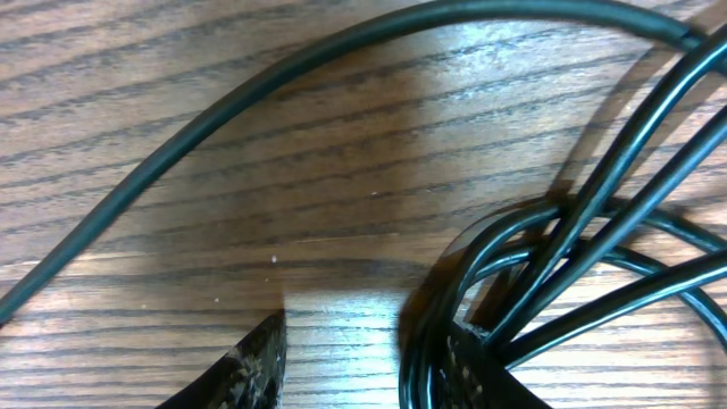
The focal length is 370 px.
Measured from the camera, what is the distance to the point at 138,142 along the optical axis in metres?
0.079

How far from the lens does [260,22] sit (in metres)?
0.071

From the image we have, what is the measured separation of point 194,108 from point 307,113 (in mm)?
24

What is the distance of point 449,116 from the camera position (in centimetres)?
7.7

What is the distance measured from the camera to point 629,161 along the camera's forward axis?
0.252 feet

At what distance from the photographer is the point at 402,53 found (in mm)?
73

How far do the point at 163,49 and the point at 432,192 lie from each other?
0.063 m

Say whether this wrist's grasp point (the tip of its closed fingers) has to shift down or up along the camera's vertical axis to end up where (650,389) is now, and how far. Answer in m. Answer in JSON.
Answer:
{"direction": "down", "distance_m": 0.018}

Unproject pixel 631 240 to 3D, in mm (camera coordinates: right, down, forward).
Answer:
(63, 8, 87)

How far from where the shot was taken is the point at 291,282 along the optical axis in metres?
0.091

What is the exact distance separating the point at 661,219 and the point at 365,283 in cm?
7.0

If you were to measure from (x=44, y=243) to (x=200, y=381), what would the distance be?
0.059 meters

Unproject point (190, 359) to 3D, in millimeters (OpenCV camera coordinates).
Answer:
(-47, 42, 99)

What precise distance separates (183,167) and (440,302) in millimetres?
67

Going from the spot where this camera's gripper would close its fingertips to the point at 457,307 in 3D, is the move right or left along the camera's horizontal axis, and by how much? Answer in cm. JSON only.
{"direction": "right", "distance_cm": 2.3}

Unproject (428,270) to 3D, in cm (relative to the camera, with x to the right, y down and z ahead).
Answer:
(1.6, 1.6, 9.0)

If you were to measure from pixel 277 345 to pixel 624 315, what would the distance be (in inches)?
3.45

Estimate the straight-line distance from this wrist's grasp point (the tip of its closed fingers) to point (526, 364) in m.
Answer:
0.046

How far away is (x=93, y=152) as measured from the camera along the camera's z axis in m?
0.080

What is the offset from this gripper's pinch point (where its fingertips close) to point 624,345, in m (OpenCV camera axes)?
(0.070, 0.004, 0.002)

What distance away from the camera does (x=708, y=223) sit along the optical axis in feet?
0.279

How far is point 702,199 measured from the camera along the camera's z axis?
0.273 feet
